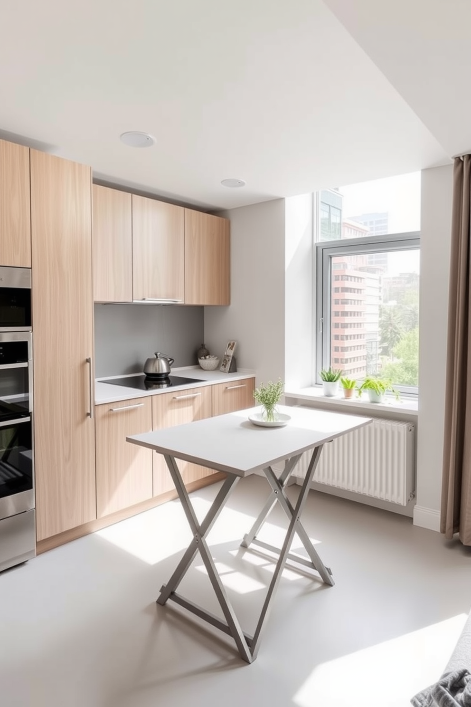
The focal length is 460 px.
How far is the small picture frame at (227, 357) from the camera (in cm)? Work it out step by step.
Edge pixels: (228, 341), (227, 373)
True size ≈ 29.2 cm
Size in pixels = √((228 - 227)² + (373 - 341)²) = 32 px
Depth = focal length · true size / size in pixels = 460 · 29.2 / 32 = 419.8 cm
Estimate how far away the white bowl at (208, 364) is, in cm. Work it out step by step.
Edge pixels: (198, 360), (219, 360)
True size ≈ 20.1 cm
Size in pixels = 219 - 198 = 21 px
Depth = focal length · true size / size in pixels = 460 · 20.1 / 21 = 440.3 cm
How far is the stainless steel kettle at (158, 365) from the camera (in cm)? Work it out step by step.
Edge pixels: (144, 363), (173, 363)
True size ≈ 23.0 cm
Size in pixels = 173 - 144 = 29 px
Depth = focal length · true size / size in pixels = 460 · 23.0 / 29 = 364.8 cm
